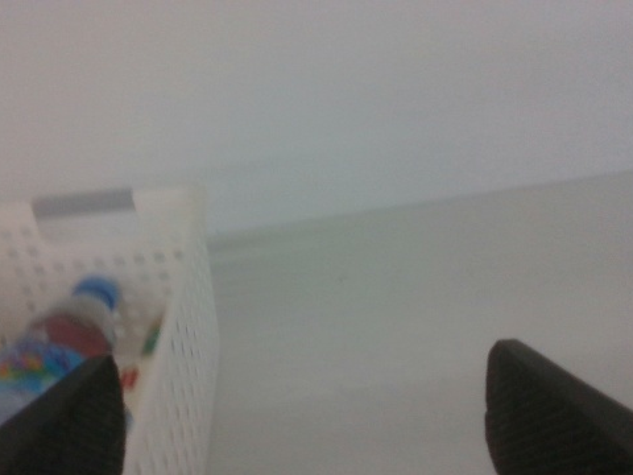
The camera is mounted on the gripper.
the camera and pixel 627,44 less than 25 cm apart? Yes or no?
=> no
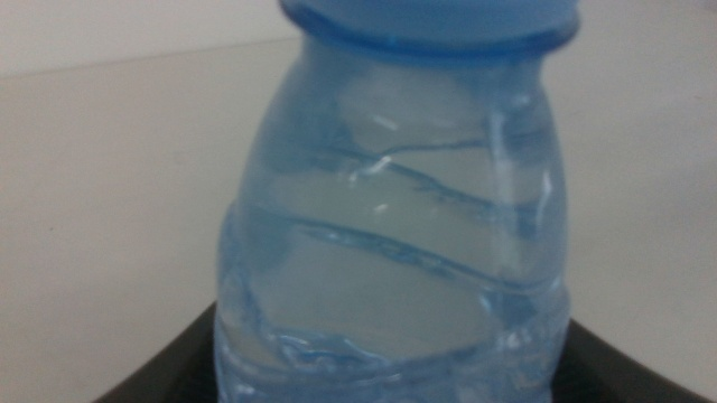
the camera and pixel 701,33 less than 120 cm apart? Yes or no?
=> yes
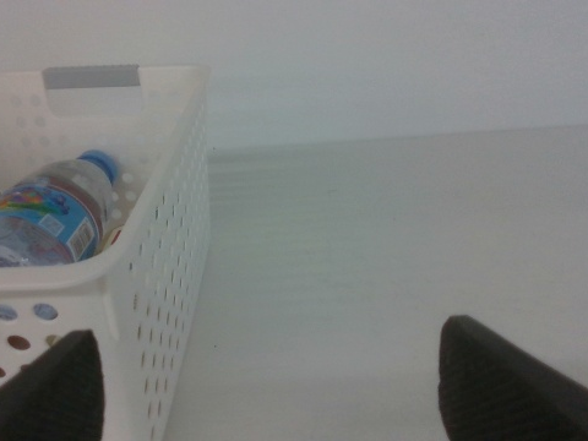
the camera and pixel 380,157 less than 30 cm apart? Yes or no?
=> no
